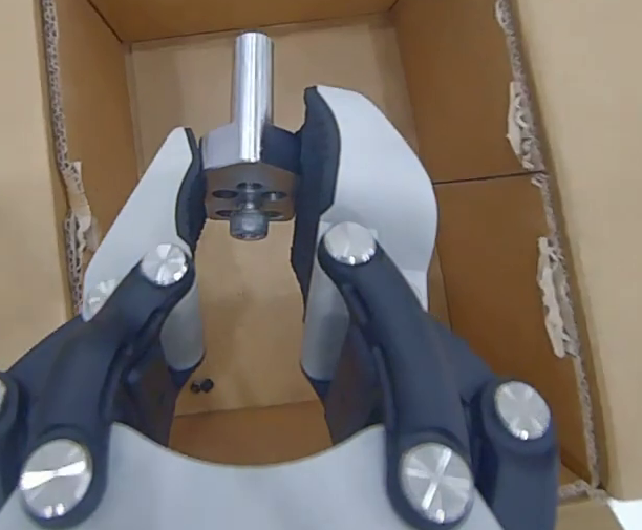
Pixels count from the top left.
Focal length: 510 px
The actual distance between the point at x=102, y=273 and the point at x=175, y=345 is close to 0.8 inches.
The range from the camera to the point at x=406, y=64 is 14.9 inches.
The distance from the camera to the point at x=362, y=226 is 3.8 inches.
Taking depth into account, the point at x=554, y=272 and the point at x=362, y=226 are 7.8 inches apart.
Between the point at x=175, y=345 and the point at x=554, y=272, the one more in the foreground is the point at x=175, y=345.
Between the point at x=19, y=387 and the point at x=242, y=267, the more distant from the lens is the point at x=242, y=267.
